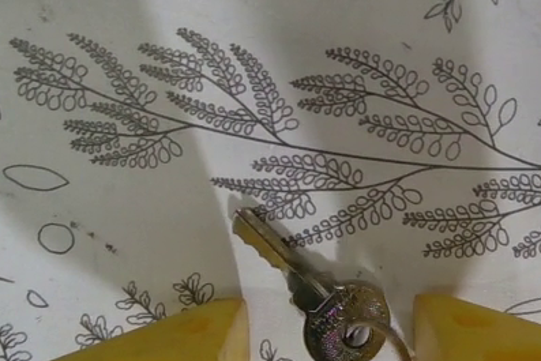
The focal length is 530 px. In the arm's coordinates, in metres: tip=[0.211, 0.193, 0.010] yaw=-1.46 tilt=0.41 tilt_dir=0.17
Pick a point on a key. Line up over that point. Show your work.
Key: at (318, 286)
Spot straight below the gripper: (330, 322)
Gap right in the picture ≈ -0.002 m
Gap up in the picture ≈ 0.007 m
Picture right, in the arm's axes = (cos(yaw), sin(yaw)) = (cos(-1.46), sin(-1.46)) = (0.111, -0.994)
Picture up, in the arm's axes = (-sin(yaw), cos(yaw)) = (0.994, 0.111)
Move = gap right × picture right + gap up × picture up = -0.002 × (0.111, -0.994) + 0.007 × (0.994, 0.111) = (0.007, 0.003) m
Target = tip + move = (0.211, 0.193) + (0.007, 0.003) = (0.218, 0.196) m
Distance to move = √(0.007² + 0.003²) = 0.008 m
Lined up before the move (within 0.02 m)? 0.008 < 0.02, so yes
